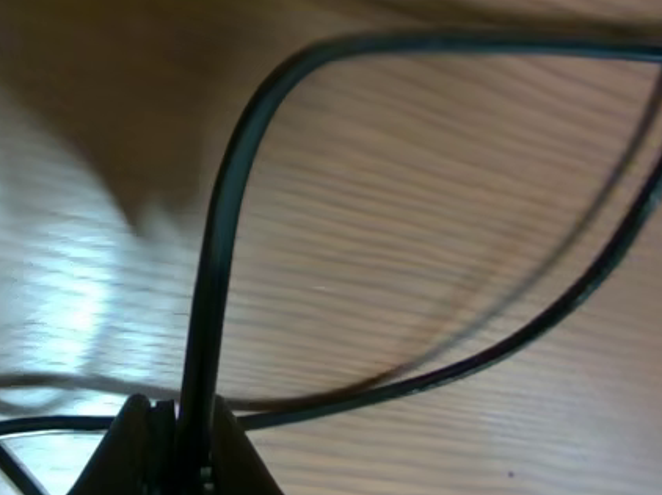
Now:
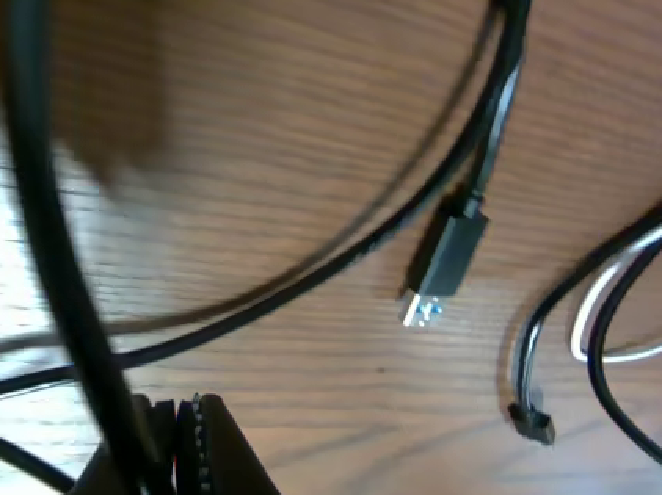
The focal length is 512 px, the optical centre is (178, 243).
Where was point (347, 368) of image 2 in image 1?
[475, 469]
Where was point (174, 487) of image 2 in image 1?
on the gripper
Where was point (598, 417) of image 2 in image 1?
out of view
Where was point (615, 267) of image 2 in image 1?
out of view
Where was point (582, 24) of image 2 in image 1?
out of view
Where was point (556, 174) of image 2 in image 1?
out of view
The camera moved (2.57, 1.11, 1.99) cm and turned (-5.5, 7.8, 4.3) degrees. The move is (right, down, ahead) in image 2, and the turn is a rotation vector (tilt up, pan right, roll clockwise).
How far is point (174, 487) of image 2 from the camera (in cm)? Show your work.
Same point in image 1: it moves with the camera, so can't triangulate
Estimated depth ≈ 7.5 cm
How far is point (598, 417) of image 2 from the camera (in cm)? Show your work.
Same point in image 1: out of view, so can't triangulate
Estimated depth ≈ 27.1 cm
